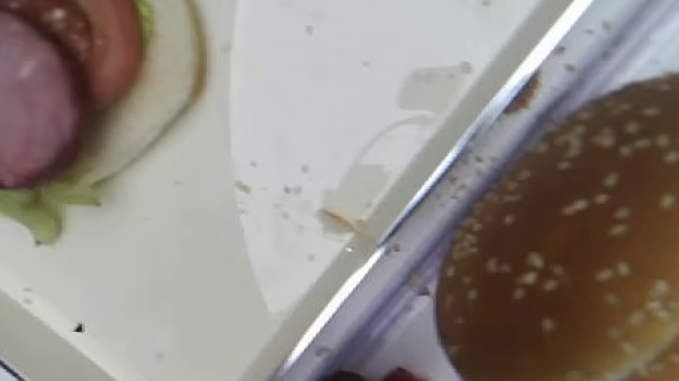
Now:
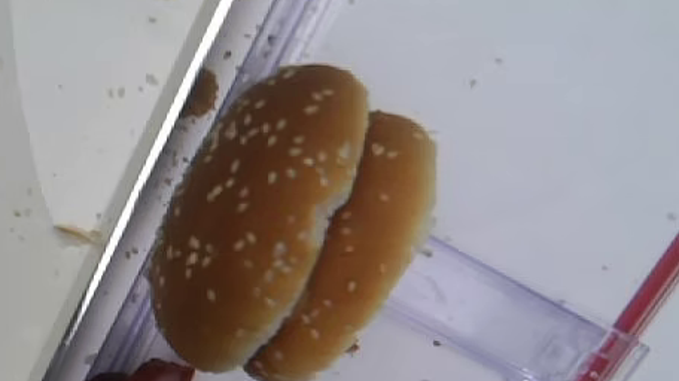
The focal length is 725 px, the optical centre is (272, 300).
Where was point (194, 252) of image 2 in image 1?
[533, 271]
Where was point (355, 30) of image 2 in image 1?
out of view
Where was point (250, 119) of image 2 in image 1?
[637, 128]
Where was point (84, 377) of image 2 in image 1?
[313, 369]
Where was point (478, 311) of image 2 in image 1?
out of view
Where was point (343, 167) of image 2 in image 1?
out of view
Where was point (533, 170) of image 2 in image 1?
out of view
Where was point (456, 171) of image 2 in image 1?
out of view
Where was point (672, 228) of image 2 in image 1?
out of view
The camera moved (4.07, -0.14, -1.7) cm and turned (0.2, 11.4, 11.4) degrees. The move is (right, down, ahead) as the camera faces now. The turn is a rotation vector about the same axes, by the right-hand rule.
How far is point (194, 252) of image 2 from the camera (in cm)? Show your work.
Match in image 1: (533, 271)
Lens distortion: small
Corrected for the turn = (533, 271) rotated by (-0.2, -11.4, -11.4) degrees = (370, 240)
Disparity in x = 370 - 194 = 176 px
Pixels from centre = 370 - 272 = 98 px
Depth = (focal length × move right - pixels from centre × move ahead) / disparity = (725 × 4.07 - 98 × (-1.7)) / 176 = (2950.75 - (-166.6)) / 176 = 3117.35 / 176 = 17.7 cm
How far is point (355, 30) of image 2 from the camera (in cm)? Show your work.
Match in image 1: out of view, so can't triangulate
Estimated depth ≈ 25.0 cm
